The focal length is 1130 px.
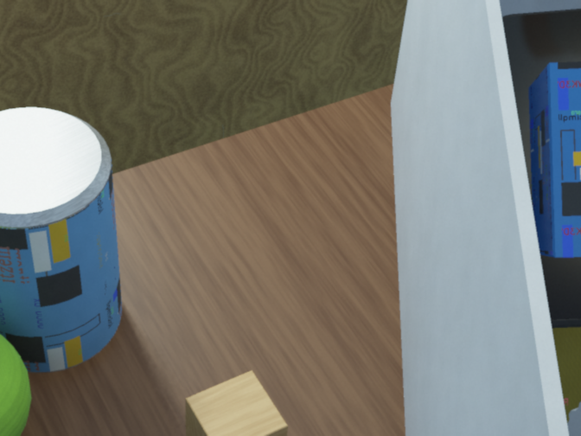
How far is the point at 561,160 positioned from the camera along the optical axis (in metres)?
0.410

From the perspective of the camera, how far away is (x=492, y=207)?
36.6 centimetres

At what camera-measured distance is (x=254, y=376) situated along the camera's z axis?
20.13 inches

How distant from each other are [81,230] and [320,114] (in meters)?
0.239

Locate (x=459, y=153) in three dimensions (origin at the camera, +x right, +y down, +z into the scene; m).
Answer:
(0.065, -0.025, 0.435)

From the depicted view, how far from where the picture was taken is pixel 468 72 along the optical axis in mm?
428

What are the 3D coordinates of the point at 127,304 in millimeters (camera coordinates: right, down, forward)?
(-83, 44, 578)

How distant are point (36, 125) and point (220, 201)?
0.495ft

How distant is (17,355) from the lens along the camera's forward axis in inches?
19.63

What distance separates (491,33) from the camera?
15.31 inches

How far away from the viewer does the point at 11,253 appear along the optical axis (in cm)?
47.8

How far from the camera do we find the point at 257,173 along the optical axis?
25.57 inches

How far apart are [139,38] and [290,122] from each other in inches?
14.87
